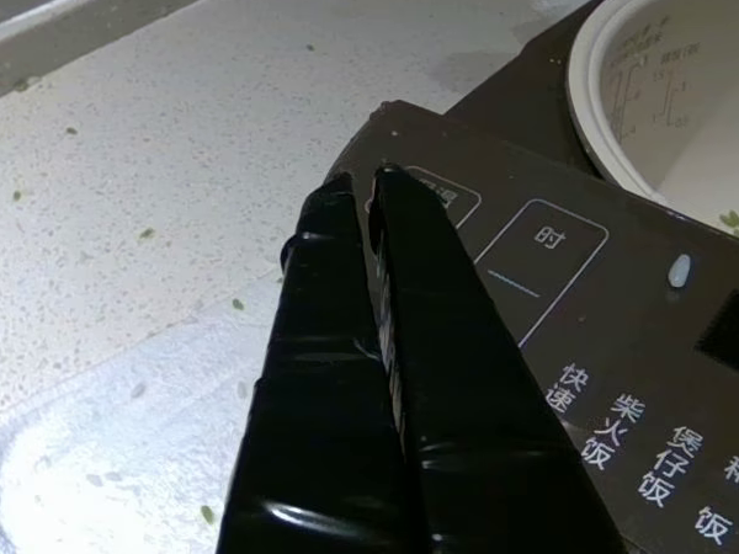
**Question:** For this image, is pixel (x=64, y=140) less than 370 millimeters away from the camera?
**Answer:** Nope.

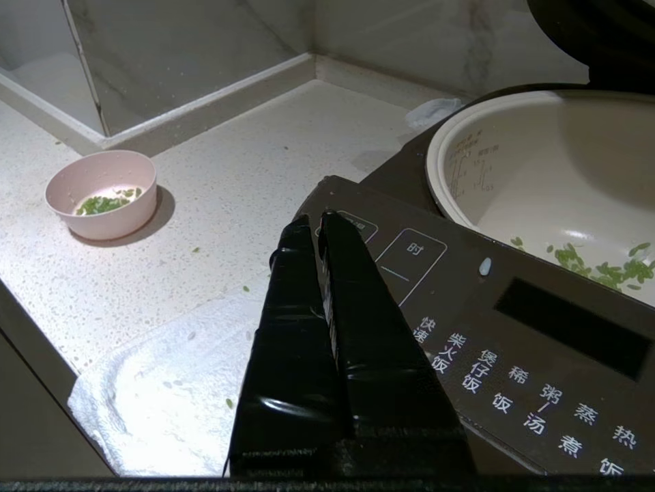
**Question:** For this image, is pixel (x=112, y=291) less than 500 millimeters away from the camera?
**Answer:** Yep.

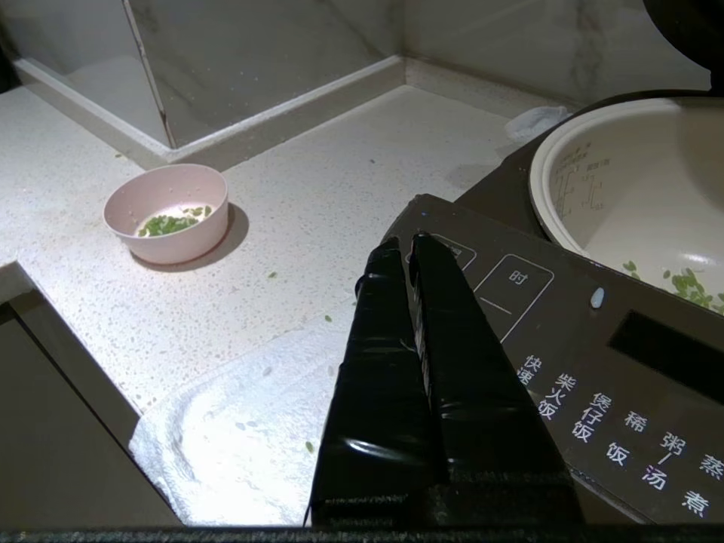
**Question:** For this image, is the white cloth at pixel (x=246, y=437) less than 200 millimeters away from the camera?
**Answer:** Nope.

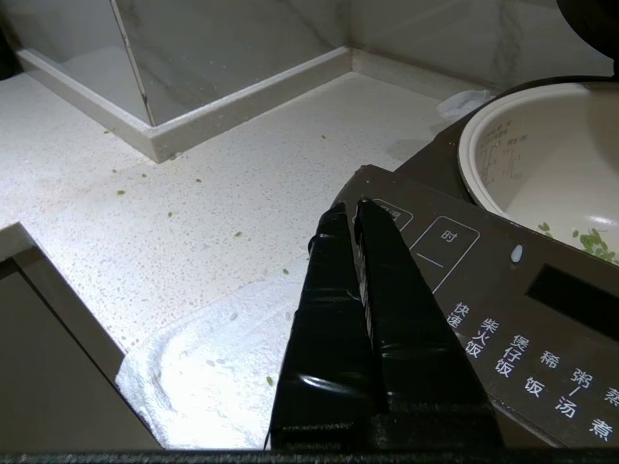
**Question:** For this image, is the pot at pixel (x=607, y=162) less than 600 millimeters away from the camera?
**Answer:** Yep.

